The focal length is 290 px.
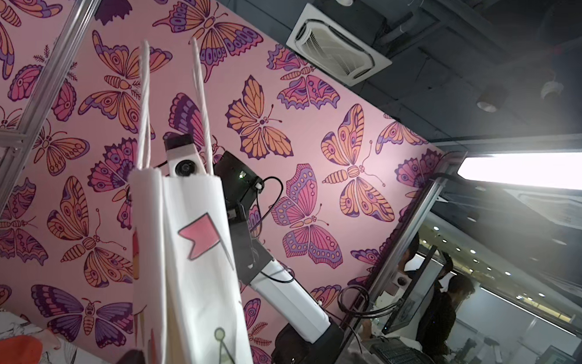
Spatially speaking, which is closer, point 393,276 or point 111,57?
point 111,57

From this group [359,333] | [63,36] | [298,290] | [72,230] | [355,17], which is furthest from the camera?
[355,17]

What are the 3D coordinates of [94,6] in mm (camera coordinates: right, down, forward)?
(-484, -402, 685)

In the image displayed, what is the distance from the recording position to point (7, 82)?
565 mm

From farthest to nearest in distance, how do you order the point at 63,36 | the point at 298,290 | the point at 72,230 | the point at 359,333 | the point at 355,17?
the point at 355,17
the point at 359,333
the point at 72,230
the point at 63,36
the point at 298,290

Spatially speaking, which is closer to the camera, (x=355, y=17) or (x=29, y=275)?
(x=29, y=275)

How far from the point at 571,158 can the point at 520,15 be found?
84.68 inches

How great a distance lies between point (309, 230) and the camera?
0.845 m

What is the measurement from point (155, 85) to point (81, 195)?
13.12 inches

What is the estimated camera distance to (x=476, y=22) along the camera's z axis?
83.03 inches

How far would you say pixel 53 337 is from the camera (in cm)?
65.9

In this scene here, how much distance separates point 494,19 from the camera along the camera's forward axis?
2240 millimetres

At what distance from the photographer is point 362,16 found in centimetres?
268.7

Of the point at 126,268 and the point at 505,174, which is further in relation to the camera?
the point at 126,268

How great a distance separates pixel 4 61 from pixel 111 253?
467 millimetres

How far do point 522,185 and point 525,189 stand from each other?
0.025 meters

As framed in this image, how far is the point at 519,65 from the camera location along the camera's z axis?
7.470ft

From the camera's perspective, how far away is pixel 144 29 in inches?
28.32

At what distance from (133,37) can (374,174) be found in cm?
72.0

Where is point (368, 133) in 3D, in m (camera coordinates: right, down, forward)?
(0.202, -0.122, 0.862)

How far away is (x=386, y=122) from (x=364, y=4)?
216.2 centimetres

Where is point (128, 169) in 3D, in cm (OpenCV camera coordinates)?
(-43.3, -3.0, 72.8)

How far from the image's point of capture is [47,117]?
2.222 ft
